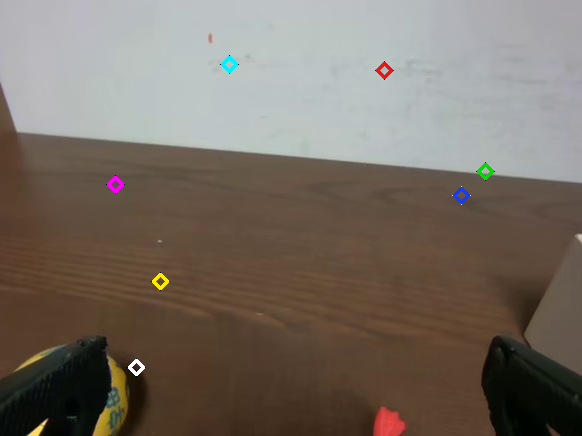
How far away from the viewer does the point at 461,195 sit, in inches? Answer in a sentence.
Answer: From the lens, the point at 461,195 is about 20.8 in away.
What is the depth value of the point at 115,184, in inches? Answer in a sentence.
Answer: The depth of the point at 115,184 is 20.3 in.
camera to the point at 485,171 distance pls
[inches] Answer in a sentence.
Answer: Measured from the camera, the point at 485,171 is 22.9 in away.
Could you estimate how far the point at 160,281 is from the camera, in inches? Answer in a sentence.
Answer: The distance between the camera and the point at 160,281 comes out to 14.1 in.
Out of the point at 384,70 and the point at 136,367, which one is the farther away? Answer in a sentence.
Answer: In this photo, of the point at 384,70 and the point at 136,367, the more distant one is the point at 384,70.
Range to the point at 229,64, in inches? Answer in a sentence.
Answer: In camera coordinates, the point at 229,64 has a depth of 21.6 in.
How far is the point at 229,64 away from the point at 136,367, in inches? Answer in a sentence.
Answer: Measured point to point, the point at 229,64 and the point at 136,367 are 16.5 in apart.
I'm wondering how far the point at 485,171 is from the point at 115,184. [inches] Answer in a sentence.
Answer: Measured point to point, the point at 115,184 and the point at 485,171 are 20.6 in apart.
